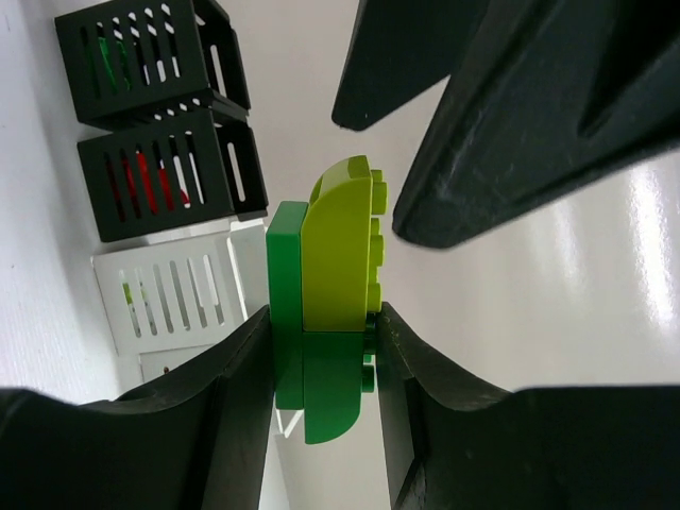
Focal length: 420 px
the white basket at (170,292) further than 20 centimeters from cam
Yes.
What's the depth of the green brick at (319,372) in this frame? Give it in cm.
13.6 centimeters.
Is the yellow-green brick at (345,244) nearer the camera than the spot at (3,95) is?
Yes.
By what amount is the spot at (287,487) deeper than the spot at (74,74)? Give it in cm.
29.8 centimeters.
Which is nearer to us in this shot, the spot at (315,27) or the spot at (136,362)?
The spot at (136,362).
